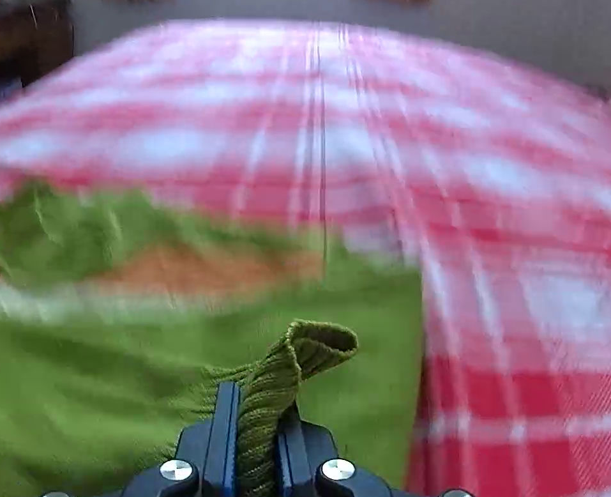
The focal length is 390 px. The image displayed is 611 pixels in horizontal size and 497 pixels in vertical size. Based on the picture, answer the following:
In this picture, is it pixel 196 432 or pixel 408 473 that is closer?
pixel 196 432

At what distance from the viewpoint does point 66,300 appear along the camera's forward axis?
16.7 centimetres

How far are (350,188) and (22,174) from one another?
0.884 ft

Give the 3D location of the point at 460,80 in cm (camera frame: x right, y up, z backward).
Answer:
(29.4, 31.3, -63.6)

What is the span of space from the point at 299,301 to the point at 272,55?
587 mm

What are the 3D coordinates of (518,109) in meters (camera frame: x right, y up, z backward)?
(0.351, 0.231, -0.540)

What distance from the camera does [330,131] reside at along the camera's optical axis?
0.35 m

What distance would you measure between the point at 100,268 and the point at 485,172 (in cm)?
31.3

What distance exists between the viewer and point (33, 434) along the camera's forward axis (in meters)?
0.11

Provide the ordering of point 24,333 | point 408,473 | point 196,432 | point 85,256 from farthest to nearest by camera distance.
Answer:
point 85,256, point 24,333, point 408,473, point 196,432

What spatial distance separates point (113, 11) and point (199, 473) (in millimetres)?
2163

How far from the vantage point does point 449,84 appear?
0.59m

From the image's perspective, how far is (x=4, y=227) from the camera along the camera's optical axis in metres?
0.20

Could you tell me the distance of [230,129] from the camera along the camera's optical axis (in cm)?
34.3

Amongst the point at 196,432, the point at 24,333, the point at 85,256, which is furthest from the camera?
the point at 85,256

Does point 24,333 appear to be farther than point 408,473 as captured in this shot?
Yes

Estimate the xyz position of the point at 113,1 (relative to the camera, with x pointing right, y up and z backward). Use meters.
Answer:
(-0.867, 1.247, -1.458)

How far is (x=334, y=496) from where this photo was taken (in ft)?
0.23

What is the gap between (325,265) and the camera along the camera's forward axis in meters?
0.20

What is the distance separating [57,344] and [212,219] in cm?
11.7

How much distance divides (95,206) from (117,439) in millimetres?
169

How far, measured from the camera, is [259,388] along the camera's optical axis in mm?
100

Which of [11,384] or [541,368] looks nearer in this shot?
[11,384]
